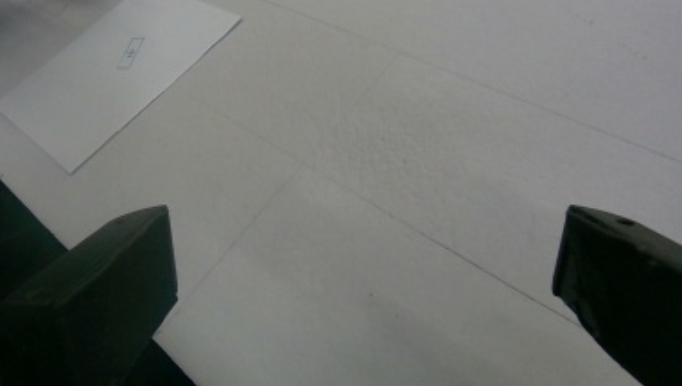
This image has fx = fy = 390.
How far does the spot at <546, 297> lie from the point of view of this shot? Approximately 6 inches
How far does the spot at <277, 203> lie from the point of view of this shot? Approximately 8 inches
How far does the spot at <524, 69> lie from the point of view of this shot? Approximately 8 inches
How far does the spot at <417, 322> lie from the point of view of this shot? Approximately 6 inches
